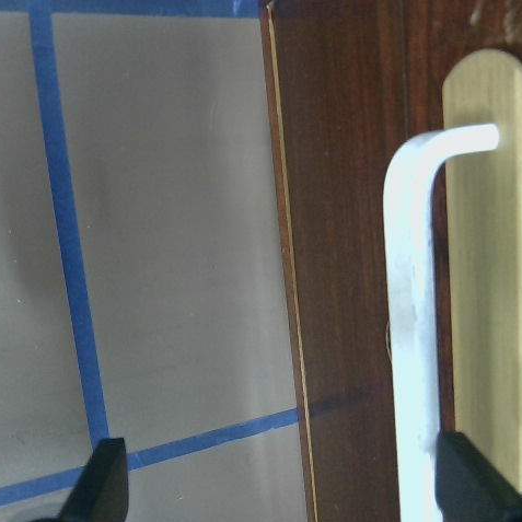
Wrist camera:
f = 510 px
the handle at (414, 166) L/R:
right
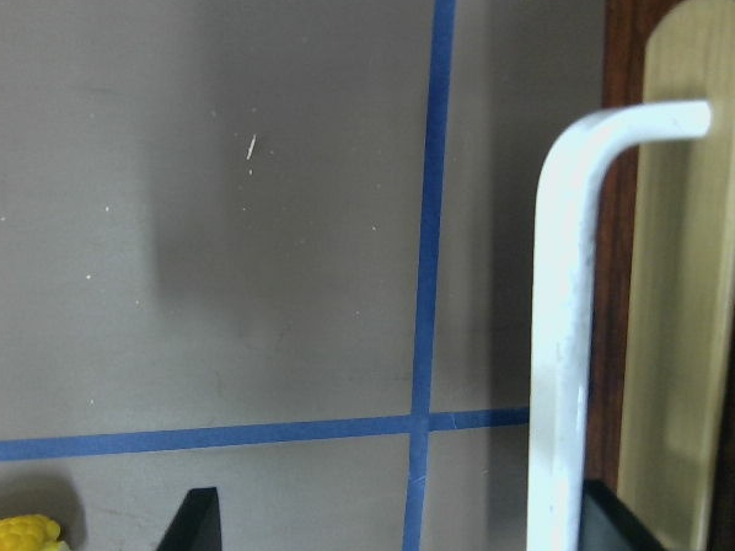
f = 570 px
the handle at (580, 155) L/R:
right
